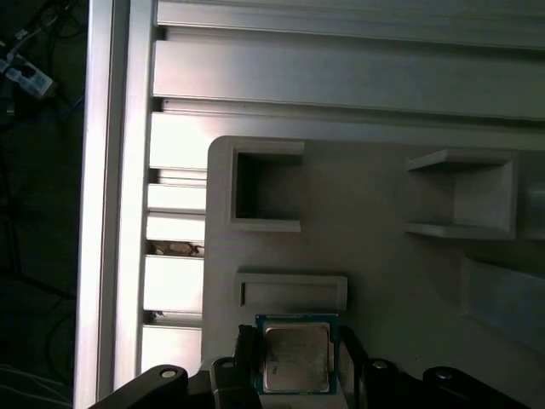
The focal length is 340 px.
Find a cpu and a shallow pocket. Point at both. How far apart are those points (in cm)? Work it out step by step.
Cpu: pixel (295, 359), depth ≈ 14.5 cm
Shallow pocket: pixel (294, 292), depth ≈ 17.4 cm
Offset across the image ≈ 2.2 cm
Depth offset = 17.4 − 14.5 = 2.9 cm
Total distance = √(offset across the image² + depth offset²) = √(2.2² + 2.9²) = 3.6 cm
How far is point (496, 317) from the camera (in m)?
0.160
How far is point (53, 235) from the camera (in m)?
1.016
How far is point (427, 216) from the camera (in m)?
0.182
